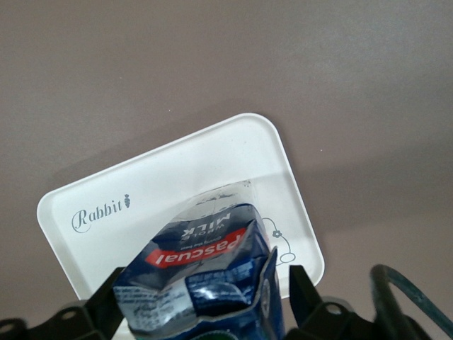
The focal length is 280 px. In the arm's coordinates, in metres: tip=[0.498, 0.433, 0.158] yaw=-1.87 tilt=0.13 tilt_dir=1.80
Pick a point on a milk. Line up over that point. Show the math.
Milk: pixel (199, 263)
Where the gripper would land: (210, 270)
Offset right in the picture: about 0.002 m
Offset up in the picture: about 0.025 m
Picture right, in the arm's axes = (cos(yaw), sin(yaw)) = (cos(-1.87), sin(-1.87)) = (-0.295, -0.956)
Picture up, in the arm's axes = (-sin(yaw), cos(yaw)) = (0.956, -0.295)
Move = offset right * picture right + offset up * picture up = 0.002 * (-0.295, -0.956) + 0.025 * (0.956, -0.295) = (0.023, -0.009) m
Target = tip + move = (0.498, 0.433) + (0.023, -0.009) = (0.521, 0.424) m
Length of the move = sqrt(0.023^2 + (-0.009)^2) = 0.025 m
Lined up before moving (within 0.02 m)? 0.025 >= 0.02, so no
